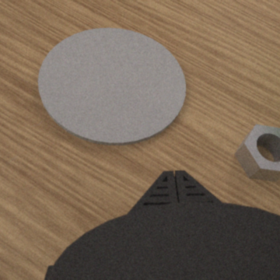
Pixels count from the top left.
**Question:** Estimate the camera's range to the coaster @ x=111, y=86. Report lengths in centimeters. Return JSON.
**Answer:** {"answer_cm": 20}

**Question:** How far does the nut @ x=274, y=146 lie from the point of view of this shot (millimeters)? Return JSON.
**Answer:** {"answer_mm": 191}

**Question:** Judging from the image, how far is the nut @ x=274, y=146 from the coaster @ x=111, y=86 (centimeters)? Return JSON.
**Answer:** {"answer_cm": 12}

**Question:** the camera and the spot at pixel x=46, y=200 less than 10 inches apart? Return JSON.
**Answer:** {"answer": true}

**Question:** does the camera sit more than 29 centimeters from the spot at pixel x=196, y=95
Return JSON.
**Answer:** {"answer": false}

